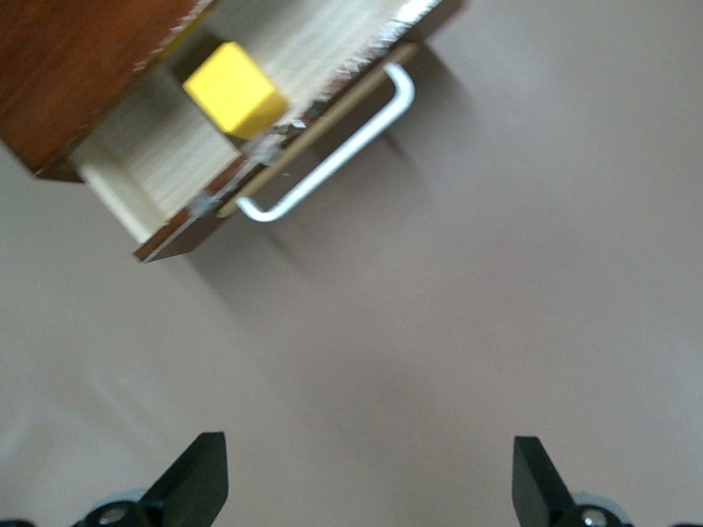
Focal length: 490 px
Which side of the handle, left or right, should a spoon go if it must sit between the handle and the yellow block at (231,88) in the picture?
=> left
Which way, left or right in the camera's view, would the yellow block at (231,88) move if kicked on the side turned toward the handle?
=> left
